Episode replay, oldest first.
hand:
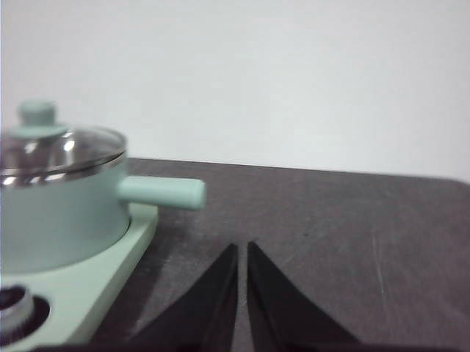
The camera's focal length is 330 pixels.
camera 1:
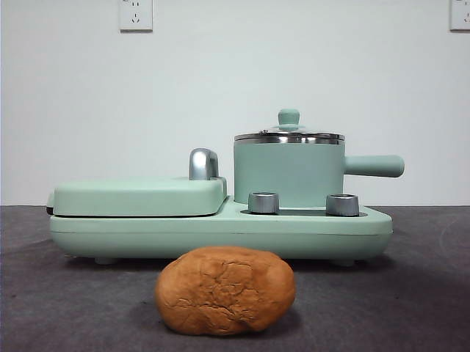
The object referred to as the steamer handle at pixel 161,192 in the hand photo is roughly 8.4 cm long.
